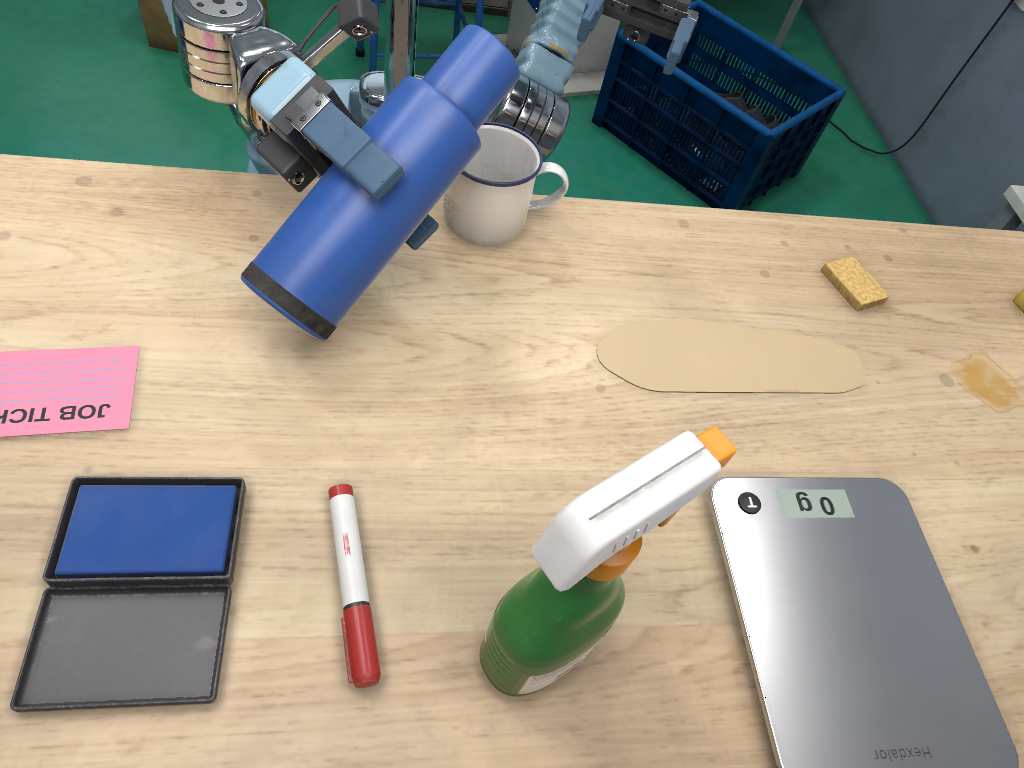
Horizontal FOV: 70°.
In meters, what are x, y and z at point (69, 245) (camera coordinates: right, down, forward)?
(-0.376, -0.118, 0.619)

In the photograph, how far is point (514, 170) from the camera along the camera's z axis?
0.711 m

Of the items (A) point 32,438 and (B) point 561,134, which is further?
(B) point 561,134

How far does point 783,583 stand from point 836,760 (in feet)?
0.374

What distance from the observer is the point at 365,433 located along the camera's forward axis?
559 mm

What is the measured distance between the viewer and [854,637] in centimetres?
50.6

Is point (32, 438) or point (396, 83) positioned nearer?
point (32, 438)

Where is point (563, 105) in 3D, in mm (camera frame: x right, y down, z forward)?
(82, -442, 1155)

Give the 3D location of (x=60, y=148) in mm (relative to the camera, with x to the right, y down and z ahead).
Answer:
(-1208, -630, 1948)

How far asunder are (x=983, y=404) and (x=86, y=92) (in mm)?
2347

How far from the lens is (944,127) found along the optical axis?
2349 mm

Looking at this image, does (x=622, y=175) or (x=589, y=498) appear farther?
(x=622, y=175)

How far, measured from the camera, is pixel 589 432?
0.593 m

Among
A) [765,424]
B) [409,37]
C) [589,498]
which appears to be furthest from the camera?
[409,37]

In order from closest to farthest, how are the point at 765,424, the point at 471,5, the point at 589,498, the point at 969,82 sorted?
the point at 589,498 < the point at 765,424 < the point at 969,82 < the point at 471,5

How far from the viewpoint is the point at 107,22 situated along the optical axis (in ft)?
7.561

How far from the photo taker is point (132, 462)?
51.5 centimetres

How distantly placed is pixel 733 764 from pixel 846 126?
271.5cm

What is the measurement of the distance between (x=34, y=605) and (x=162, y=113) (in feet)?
6.600

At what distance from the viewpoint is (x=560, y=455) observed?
1.888ft

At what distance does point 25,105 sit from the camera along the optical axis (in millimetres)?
2023

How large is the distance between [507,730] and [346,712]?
100mm

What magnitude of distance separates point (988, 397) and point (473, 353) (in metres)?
0.490
